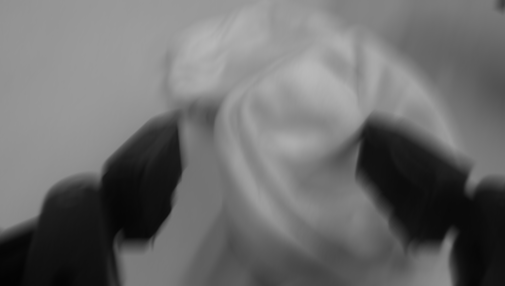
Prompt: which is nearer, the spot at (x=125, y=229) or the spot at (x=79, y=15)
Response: Out of the spot at (x=125, y=229) and the spot at (x=79, y=15), closest to the camera is the spot at (x=125, y=229).

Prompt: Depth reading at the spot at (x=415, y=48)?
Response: Along the camera's viewing axis, the spot at (x=415, y=48) is 23.5cm out.

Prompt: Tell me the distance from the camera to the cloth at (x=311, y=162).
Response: Looking through the camera, the cloth at (x=311, y=162) is about 9.2cm away.

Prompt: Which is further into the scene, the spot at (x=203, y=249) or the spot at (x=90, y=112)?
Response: Between the spot at (x=203, y=249) and the spot at (x=90, y=112), the greater distance from the camera belongs to the spot at (x=90, y=112).

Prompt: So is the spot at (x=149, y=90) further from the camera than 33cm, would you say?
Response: No.

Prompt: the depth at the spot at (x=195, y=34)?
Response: The depth of the spot at (x=195, y=34) is 17.0cm.

